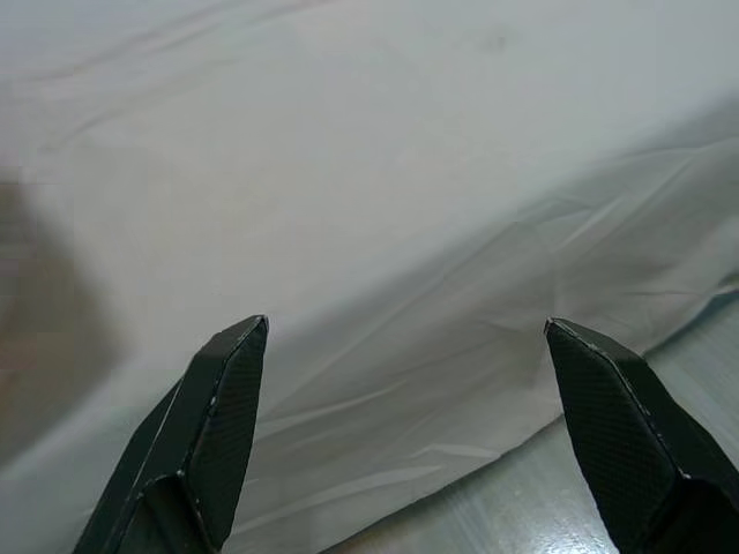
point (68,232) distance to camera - 33cm.
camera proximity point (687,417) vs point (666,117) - Point (687,417).
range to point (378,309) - 29cm.
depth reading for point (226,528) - 9cm.
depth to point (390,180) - 31cm.
